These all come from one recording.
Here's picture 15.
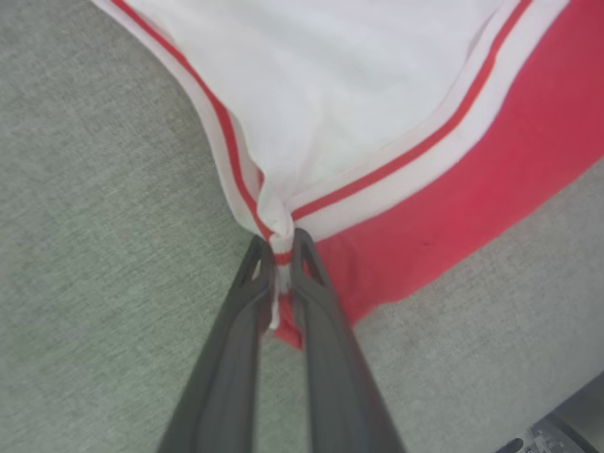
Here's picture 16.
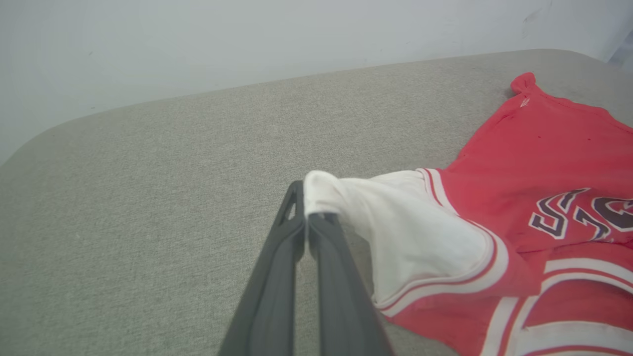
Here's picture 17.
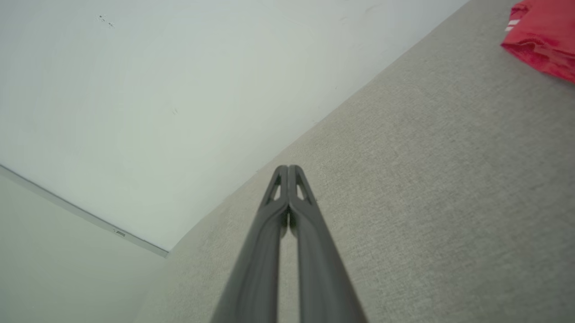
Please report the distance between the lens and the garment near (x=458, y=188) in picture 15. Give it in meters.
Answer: 0.118
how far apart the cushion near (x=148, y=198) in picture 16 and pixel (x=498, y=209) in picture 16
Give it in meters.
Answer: 0.309
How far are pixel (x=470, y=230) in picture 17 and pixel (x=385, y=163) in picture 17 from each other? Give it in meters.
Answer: 0.101
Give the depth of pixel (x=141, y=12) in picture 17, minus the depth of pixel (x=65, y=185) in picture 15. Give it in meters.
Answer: 0.416
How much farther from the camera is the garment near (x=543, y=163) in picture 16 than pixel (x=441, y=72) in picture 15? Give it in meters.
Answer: 0.125
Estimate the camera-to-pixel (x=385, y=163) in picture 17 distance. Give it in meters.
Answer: 0.236
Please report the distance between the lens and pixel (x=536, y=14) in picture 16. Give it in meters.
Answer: 0.613
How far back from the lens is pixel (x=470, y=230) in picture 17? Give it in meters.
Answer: 0.147
